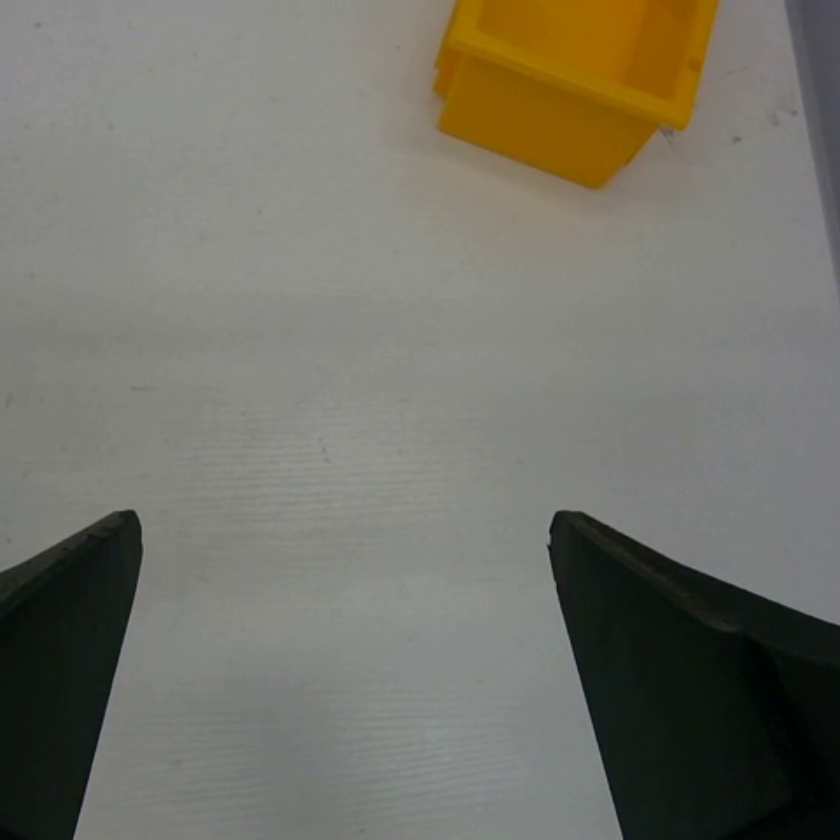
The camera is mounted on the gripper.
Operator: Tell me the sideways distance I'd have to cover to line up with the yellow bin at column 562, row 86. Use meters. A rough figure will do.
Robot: 0.10 m to the right
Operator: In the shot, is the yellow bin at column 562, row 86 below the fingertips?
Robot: no
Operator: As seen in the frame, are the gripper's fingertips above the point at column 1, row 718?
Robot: yes
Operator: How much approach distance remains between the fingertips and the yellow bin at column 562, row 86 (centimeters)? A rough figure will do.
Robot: 25 cm
